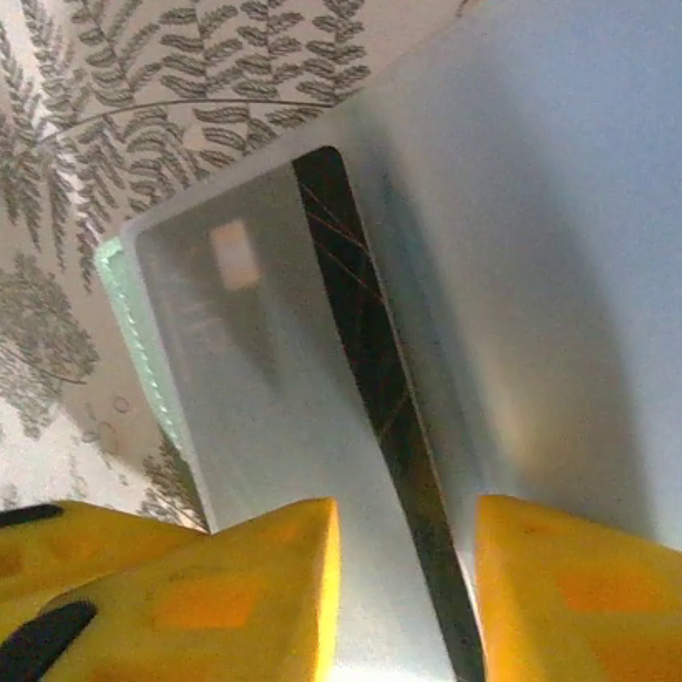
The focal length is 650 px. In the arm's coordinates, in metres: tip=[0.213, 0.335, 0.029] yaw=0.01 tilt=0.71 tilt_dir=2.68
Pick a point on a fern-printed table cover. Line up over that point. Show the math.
Fern-printed table cover: pixel (83, 50)
Going straight down, the gripper lands at: (465, 490)
Offset right in the picture ≈ -0.100 m
Offset up in the picture ≈ 0.083 m
Picture right, in the arm's axes = (cos(yaw), sin(yaw)) = (cos(0.01), sin(0.01)) = (1.000, 0.010)
Picture up, in the arm's axes = (-sin(yaw), cos(yaw)) = (-0.010, 1.000)
Move = offset right × picture right + offset up × picture up = -0.100 × (1.000, 0.010) + 0.083 × (-0.010, 1.000) = (-0.101, 0.082) m
Target = tip + move = (0.213, 0.335) + (-0.101, 0.082) = (0.112, 0.417) m
Distance to move = √((-0.101)² + 0.082²) = 0.130 m
Lined up to begin with (within 0.02 m)? 0.130 ≥ 0.02, so no
